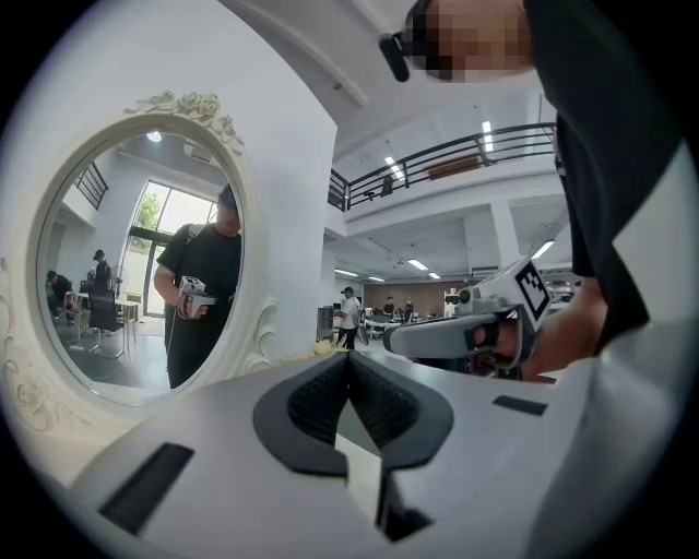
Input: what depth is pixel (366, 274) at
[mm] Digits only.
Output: 5035
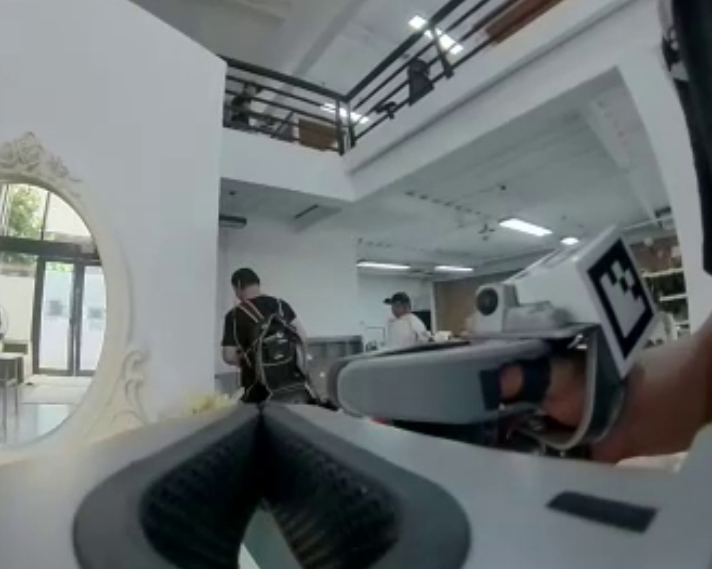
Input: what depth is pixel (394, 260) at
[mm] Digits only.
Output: 5038
